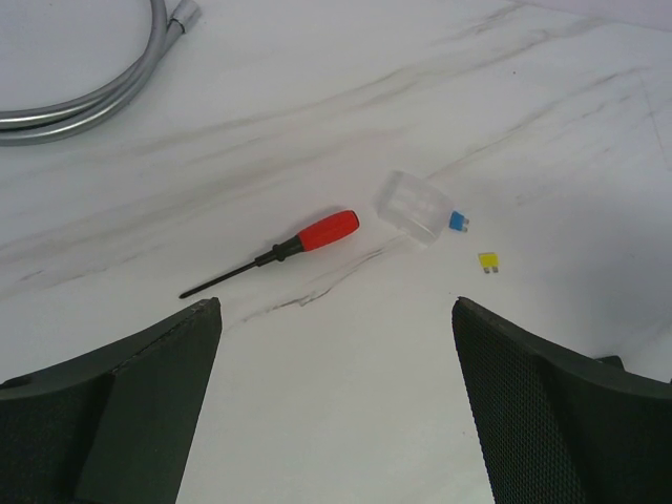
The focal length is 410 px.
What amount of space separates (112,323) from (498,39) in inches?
21.70

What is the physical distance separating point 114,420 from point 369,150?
1.229ft

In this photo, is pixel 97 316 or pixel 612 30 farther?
pixel 612 30

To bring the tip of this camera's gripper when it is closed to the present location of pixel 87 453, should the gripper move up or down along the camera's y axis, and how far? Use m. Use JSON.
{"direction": "down", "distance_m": 0.022}

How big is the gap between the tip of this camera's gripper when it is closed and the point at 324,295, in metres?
0.214

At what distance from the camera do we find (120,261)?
0.338 meters

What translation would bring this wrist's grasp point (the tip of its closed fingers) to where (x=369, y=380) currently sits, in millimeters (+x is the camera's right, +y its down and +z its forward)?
(34, 89, 195)

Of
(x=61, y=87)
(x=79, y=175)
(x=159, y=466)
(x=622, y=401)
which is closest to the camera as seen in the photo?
(x=622, y=401)

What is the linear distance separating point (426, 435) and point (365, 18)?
0.463m

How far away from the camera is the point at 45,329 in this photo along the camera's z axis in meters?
0.310

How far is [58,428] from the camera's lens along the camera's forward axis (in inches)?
2.91

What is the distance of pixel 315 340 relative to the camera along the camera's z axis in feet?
1.140

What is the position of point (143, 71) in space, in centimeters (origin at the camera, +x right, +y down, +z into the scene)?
(-18.2, -17.1, 38.4)

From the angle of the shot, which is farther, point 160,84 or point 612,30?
point 612,30

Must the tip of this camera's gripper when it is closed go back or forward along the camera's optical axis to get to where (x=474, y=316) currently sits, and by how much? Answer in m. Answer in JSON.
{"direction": "back", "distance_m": 0.029}

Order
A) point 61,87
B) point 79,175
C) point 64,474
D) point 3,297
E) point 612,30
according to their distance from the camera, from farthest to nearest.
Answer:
point 612,30 > point 61,87 > point 79,175 > point 3,297 > point 64,474

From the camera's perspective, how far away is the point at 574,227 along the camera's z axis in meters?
0.447

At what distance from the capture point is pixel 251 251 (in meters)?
0.363

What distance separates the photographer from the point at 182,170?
377 mm

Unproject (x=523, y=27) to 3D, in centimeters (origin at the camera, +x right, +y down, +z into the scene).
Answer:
(25.3, -30.5, 54.9)

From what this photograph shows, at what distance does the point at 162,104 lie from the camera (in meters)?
0.397

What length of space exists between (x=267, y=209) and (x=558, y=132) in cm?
36.6

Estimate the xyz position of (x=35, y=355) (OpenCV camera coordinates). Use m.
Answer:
(-0.224, 0.076, 0.303)

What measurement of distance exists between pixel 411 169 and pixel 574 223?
0.635 feet

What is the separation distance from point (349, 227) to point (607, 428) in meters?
0.319

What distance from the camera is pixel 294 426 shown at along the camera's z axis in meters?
0.321

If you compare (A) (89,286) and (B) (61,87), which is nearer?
(A) (89,286)
